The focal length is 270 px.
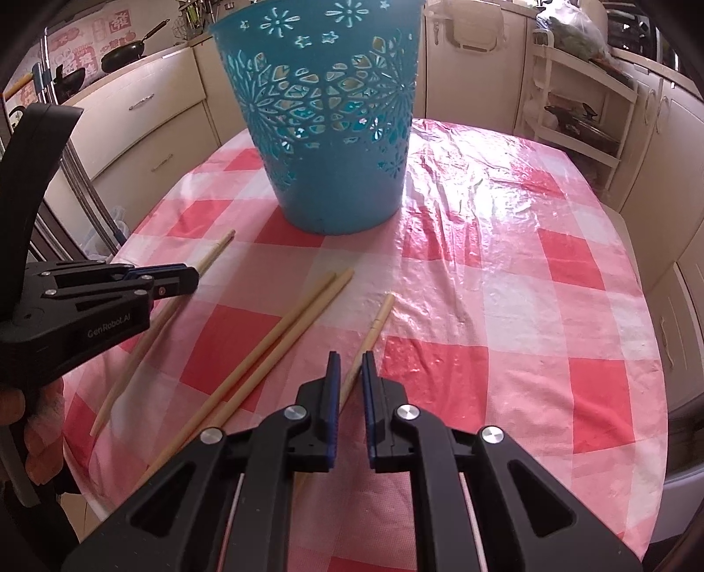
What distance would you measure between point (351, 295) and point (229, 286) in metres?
0.083

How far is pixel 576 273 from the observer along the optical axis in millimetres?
147

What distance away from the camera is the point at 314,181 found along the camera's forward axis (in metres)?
0.150

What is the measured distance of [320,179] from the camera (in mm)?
149

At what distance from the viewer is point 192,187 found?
26.1cm

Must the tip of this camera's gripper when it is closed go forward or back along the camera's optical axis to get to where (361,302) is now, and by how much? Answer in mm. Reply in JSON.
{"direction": "forward", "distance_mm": 23}

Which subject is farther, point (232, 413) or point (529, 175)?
point (529, 175)

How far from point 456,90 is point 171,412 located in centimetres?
114.9

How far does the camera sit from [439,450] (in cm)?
6.0

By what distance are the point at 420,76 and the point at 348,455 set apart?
1.121 m

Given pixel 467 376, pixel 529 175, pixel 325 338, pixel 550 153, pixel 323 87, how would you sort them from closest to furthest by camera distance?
pixel 323 87
pixel 467 376
pixel 325 338
pixel 529 175
pixel 550 153

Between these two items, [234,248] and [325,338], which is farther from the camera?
[234,248]

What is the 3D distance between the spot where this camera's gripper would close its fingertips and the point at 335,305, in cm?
4.0

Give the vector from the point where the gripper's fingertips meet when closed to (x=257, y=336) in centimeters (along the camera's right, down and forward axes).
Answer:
(-5.4, -1.3, 1.5)

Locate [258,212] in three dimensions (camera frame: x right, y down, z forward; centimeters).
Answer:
(-8.0, -7.1, 21.6)

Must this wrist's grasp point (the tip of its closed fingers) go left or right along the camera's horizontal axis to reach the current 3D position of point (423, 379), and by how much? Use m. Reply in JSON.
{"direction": "right", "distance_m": 0.033}

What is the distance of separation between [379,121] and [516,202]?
15.0 cm

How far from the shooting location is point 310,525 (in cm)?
8.4

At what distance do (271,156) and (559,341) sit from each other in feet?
0.669

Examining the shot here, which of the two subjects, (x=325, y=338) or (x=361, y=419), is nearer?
(x=361, y=419)

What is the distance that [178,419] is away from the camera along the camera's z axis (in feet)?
0.377

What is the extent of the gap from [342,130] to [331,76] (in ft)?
0.103

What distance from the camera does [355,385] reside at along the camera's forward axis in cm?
12.4

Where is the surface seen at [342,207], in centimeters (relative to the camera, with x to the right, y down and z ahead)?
(-0.6, -5.6, 16.8)

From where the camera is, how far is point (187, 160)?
107.3 cm

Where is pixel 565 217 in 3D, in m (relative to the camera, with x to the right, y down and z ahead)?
(0.196, -0.071, 0.183)

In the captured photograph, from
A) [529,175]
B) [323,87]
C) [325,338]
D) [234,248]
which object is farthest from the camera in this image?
[529,175]
